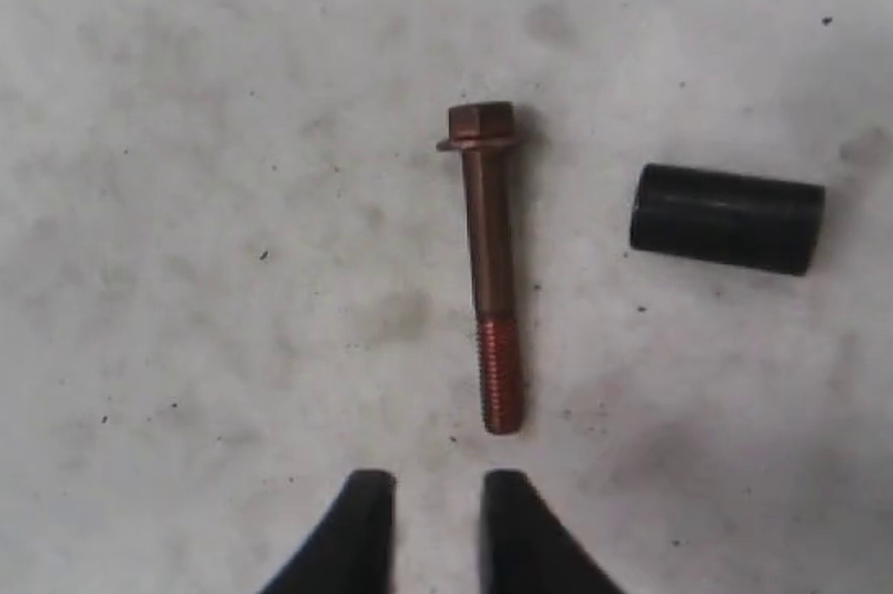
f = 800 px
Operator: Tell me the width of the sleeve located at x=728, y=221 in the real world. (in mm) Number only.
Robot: 17
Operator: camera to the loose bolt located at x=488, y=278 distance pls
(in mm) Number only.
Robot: 174
